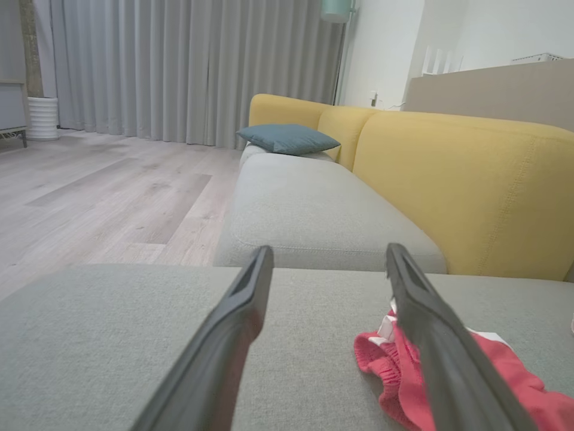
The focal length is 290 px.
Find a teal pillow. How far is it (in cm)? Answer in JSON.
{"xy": [287, 138], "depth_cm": 166.9}
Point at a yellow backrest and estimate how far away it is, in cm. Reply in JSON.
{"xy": [483, 179], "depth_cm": 70.1}
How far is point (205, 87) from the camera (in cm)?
324.4
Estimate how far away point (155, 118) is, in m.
3.231
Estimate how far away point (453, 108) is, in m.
1.334
